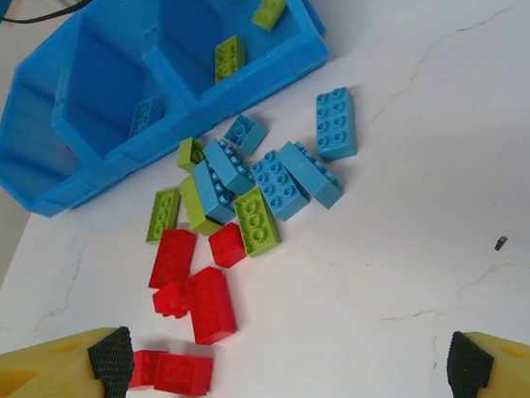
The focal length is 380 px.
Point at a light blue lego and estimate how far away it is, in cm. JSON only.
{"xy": [309, 172], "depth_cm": 32.0}
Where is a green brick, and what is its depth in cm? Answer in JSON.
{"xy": [258, 228], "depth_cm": 35.3}
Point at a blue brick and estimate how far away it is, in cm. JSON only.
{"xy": [285, 198], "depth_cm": 34.0}
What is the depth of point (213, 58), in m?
0.470
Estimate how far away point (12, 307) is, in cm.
56.3
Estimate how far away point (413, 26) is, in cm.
35.5
